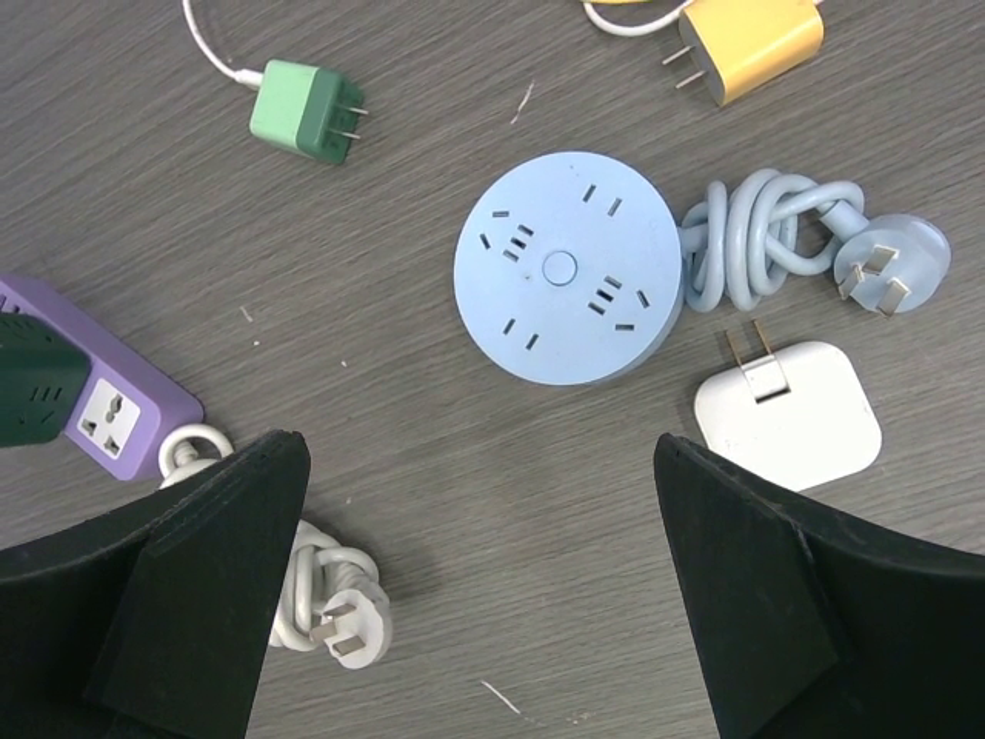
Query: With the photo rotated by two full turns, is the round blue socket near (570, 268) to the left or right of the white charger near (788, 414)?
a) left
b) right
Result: a
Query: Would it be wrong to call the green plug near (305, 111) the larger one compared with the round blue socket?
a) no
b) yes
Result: b
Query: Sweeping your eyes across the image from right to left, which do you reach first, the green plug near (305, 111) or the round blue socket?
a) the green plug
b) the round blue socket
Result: b
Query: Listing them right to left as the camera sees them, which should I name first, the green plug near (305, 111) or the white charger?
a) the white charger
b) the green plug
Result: a
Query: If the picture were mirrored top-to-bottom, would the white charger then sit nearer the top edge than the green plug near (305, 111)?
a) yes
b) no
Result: a
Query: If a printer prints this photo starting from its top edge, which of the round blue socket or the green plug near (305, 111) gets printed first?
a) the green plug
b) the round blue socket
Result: a
